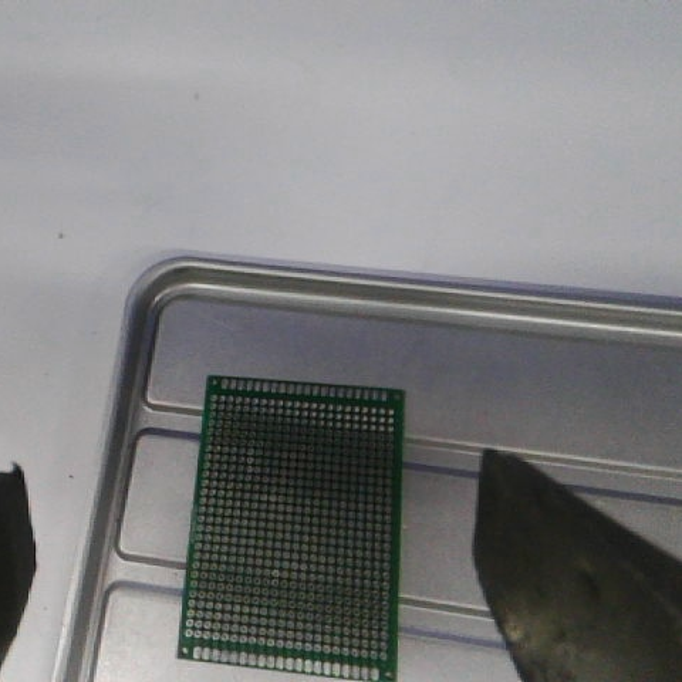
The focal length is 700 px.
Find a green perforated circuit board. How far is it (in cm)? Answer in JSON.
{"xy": [293, 547], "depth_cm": 20.1}
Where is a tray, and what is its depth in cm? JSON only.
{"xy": [574, 380], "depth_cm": 21.0}
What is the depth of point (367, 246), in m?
0.230
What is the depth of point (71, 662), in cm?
19.7
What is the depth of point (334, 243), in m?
0.231
